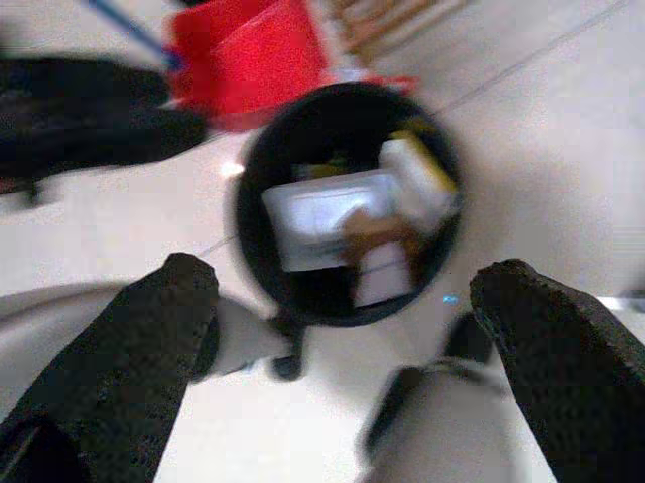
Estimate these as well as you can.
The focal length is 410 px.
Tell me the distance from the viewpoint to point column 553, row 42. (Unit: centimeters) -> 60.9 cm
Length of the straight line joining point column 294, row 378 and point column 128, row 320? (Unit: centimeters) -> 63.6 cm
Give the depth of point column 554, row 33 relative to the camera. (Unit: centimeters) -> 61.0 cm
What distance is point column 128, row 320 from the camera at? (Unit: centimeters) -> 7.1 cm
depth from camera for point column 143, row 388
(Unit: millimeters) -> 69 mm
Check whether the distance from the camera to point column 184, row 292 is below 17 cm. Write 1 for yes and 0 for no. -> 1
